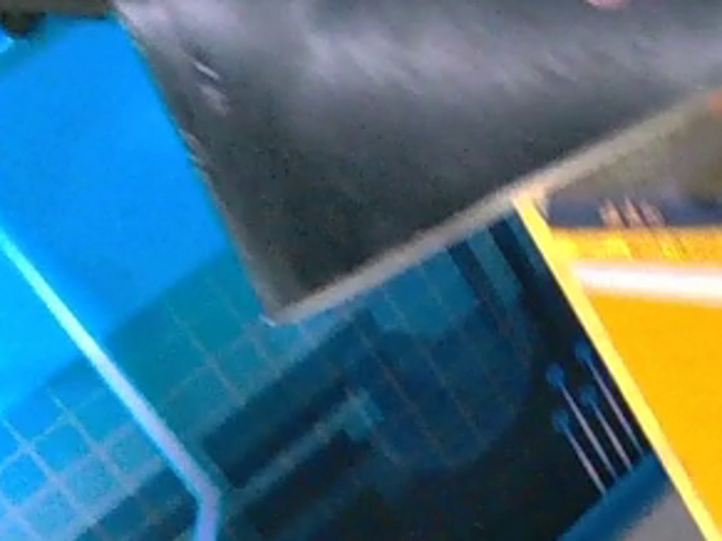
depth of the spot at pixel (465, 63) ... 4.2 inches
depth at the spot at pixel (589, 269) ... 13.4 inches
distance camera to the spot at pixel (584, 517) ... 35.1 inches
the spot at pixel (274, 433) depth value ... 30.8 inches
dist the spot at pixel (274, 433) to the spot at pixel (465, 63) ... 27.5 inches
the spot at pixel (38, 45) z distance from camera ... 27.5 inches
